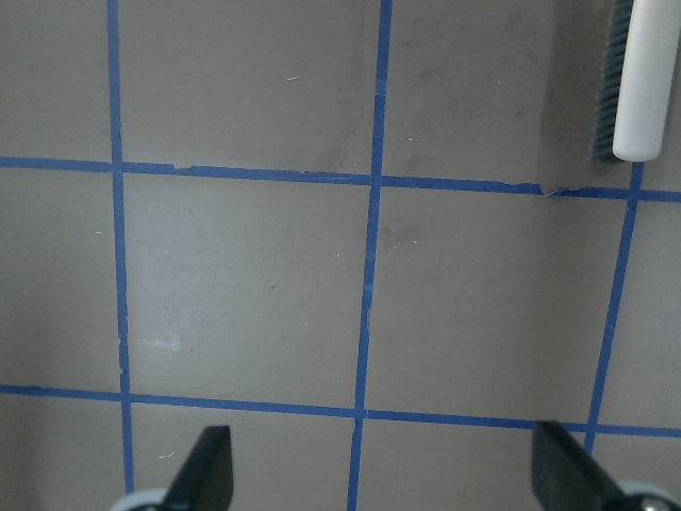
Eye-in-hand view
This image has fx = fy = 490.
if the hand moves 40 cm straight ahead, does it still fall short of the brush handle
Reply YES or NO.
=> NO.
Does reaching the brush handle mean moving the hand left or right?
=> Right.
